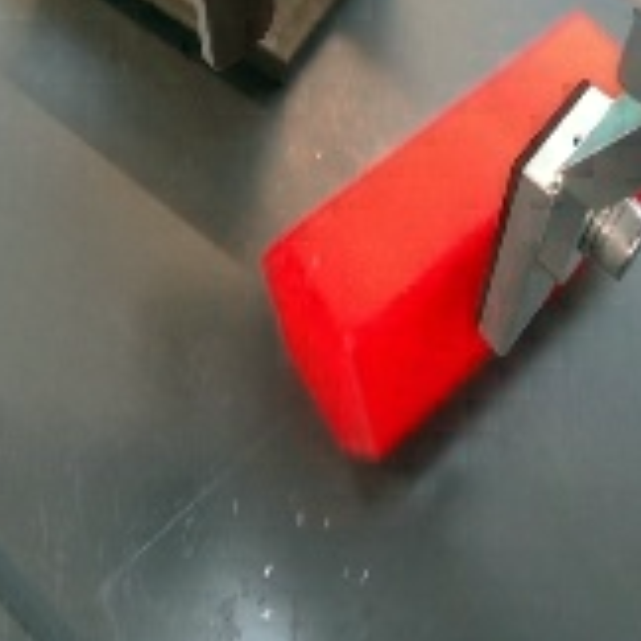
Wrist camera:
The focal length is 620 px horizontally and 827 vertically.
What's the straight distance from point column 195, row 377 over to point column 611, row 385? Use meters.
Straight line: 0.118m.
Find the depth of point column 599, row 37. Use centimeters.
Depth: 16.4cm.
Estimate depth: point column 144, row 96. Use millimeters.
The camera is 219mm from point column 144, row 96.
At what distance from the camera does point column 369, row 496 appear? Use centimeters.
Point column 369, row 496 sits about 16.3cm away.
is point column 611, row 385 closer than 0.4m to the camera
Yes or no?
Yes
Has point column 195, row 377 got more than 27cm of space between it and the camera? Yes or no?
No
